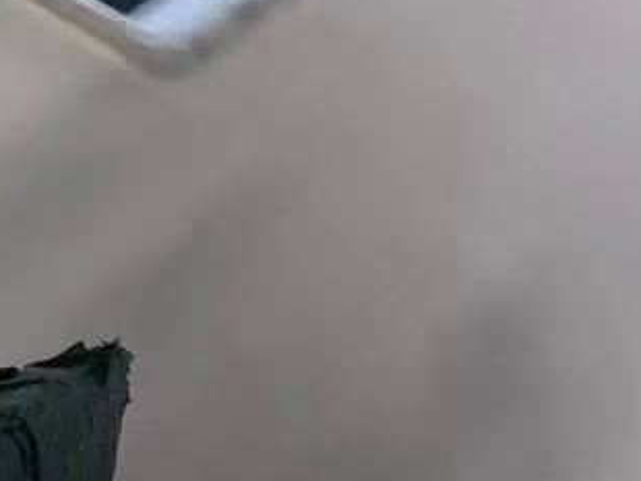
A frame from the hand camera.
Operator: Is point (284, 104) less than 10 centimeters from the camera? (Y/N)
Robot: N
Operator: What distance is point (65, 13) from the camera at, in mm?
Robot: 225 millimeters
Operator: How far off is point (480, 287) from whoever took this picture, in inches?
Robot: 6.6 inches
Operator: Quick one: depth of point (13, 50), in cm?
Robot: 21.7 centimeters
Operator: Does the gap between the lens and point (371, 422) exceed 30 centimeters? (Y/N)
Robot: N
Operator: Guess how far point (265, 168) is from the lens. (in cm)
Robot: 19.1 centimeters
